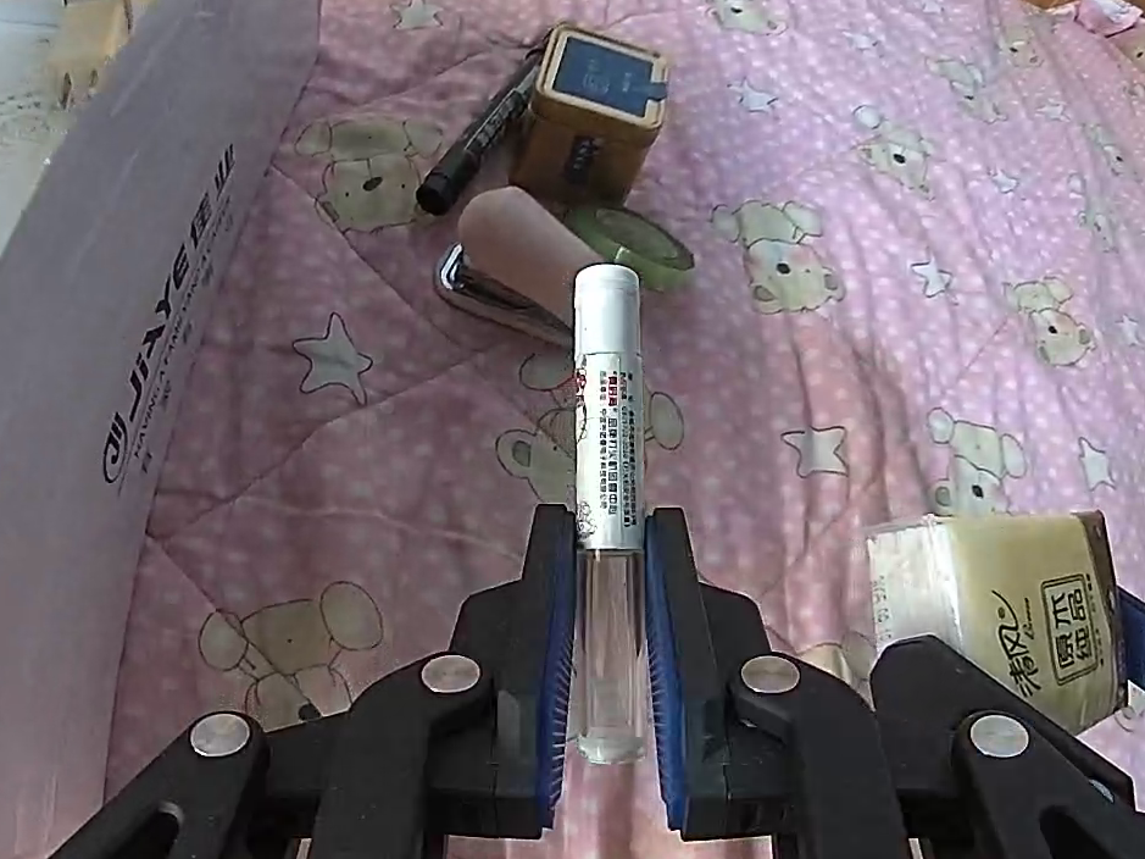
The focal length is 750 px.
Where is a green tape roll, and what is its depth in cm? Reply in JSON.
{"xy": [622, 237], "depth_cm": 27.0}
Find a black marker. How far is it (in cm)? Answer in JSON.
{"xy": [460, 165], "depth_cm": 26.3}
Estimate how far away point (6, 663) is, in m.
0.096
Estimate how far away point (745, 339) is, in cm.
28.1
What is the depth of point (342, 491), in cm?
20.8
